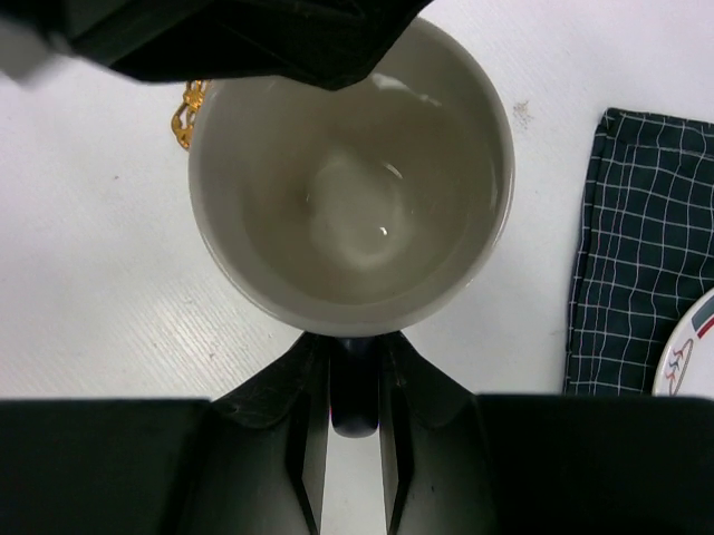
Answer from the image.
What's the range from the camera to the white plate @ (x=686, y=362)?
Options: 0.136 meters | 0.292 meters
0.292 meters
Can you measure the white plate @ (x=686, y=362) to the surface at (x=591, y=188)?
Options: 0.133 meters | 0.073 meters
0.133 meters
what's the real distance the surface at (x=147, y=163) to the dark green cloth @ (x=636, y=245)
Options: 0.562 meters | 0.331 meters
0.331 meters
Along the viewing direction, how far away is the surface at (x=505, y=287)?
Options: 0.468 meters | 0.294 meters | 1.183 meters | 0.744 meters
0.294 meters
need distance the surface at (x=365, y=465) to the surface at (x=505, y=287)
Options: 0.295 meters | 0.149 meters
0.149 meters
